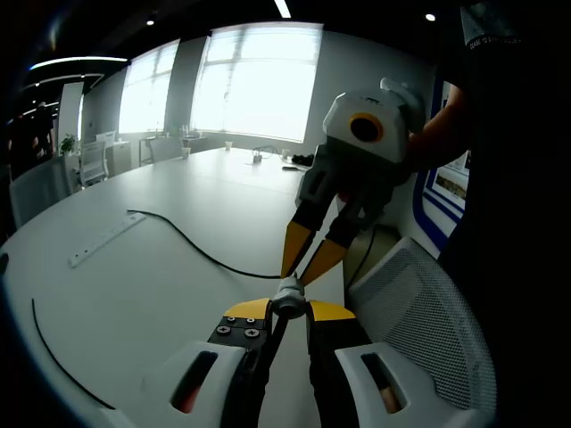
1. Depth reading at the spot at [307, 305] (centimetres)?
10.6 cm
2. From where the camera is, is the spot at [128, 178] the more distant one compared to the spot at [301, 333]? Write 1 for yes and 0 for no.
1
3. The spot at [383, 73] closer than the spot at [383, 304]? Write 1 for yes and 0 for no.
0
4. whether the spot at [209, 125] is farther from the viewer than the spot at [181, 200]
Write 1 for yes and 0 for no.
1
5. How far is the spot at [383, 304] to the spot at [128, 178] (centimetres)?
115.8 cm
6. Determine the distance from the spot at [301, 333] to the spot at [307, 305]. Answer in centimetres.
19.8 cm
